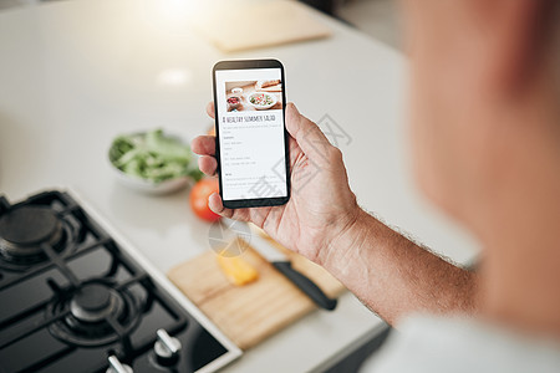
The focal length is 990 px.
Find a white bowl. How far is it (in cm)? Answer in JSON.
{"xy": [147, 183], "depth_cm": 161.2}
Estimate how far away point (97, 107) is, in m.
1.856
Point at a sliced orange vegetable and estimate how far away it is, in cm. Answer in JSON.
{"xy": [237, 270], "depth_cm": 147.7}
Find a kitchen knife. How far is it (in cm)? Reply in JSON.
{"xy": [293, 274], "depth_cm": 147.9}
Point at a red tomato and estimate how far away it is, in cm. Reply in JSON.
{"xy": [202, 199], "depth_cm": 157.9}
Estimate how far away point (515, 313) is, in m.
0.836
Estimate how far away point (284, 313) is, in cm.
142.8
